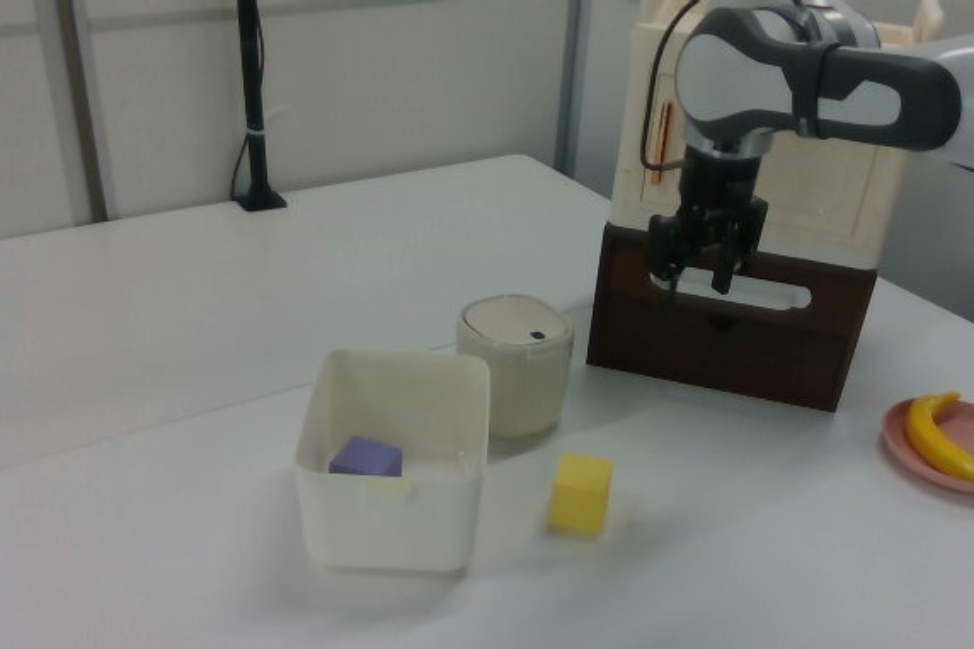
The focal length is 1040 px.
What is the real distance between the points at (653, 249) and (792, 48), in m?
0.29
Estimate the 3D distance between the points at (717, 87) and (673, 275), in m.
0.26
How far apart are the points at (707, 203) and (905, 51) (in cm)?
30.7
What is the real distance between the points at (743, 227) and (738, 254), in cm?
3.1
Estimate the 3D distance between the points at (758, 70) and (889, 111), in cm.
11.5
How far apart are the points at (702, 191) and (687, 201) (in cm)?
2.1
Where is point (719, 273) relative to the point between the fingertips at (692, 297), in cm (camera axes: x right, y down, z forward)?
3.1, -2.7, 1.1
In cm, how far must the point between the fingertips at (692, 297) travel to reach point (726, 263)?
5.1
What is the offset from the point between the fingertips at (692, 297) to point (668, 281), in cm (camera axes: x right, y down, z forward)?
-3.1, -1.0, -4.7
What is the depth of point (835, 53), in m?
0.73
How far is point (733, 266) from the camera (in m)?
1.09
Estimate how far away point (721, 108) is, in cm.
81.0
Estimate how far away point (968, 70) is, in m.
0.68
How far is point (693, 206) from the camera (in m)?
1.01
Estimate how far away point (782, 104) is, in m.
0.77
